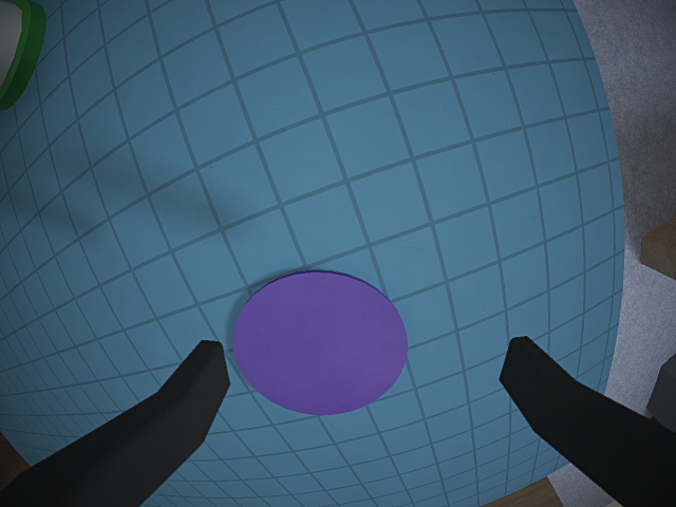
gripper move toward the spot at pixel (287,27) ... Left 3.5 cm / up 13.0 cm / forward 7.1 cm
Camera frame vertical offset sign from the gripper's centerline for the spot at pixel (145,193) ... Up
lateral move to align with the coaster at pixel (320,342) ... Left 2.0 cm
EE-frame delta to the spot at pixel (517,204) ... Right 8.8 cm / up 4.4 cm / forward 7.5 cm
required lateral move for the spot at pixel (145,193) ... Left
